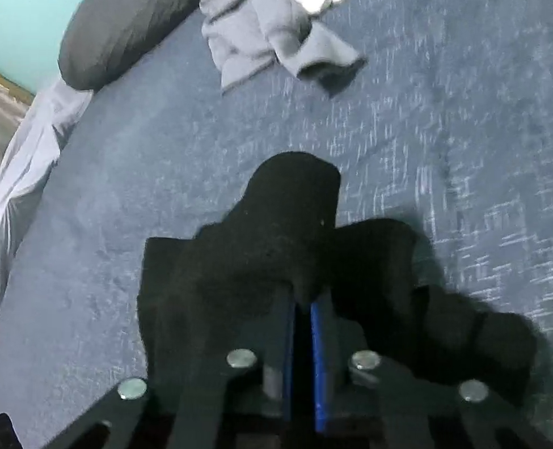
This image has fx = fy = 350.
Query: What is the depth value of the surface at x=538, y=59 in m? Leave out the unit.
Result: 0.179
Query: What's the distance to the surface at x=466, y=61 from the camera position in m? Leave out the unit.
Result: 0.221
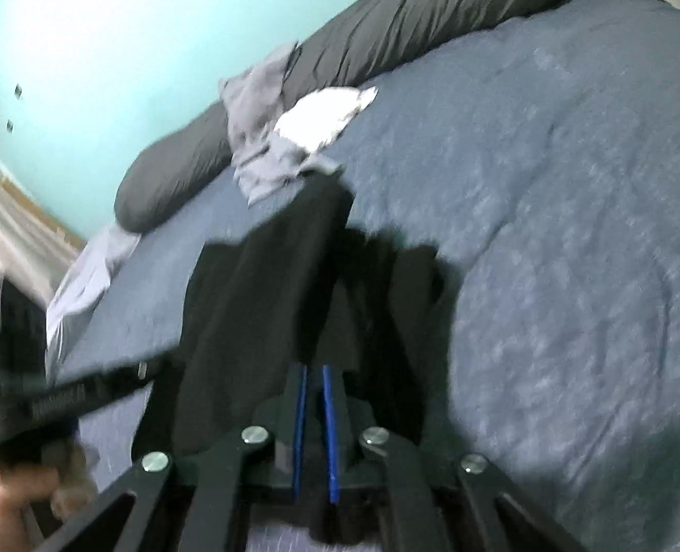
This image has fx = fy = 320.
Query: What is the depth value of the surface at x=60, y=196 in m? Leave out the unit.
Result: 1.330
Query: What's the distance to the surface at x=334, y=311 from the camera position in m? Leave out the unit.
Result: 0.172
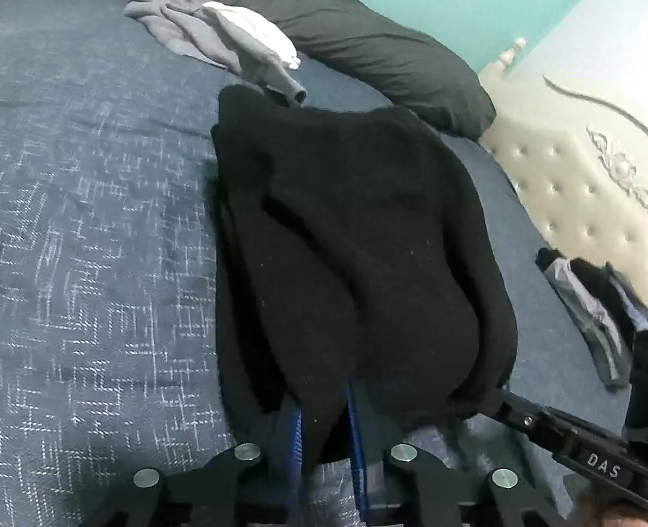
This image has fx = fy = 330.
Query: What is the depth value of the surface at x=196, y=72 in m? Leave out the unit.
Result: 0.330
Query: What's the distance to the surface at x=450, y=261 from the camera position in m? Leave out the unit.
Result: 0.177
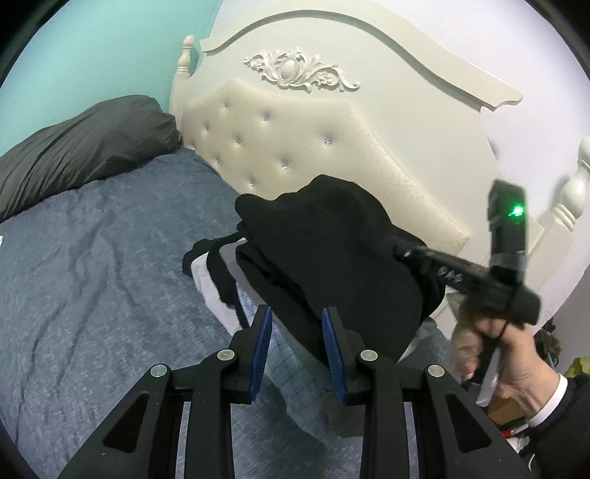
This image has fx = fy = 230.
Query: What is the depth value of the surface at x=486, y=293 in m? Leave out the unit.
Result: 0.128
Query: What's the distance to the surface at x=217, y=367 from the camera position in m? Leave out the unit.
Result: 0.067
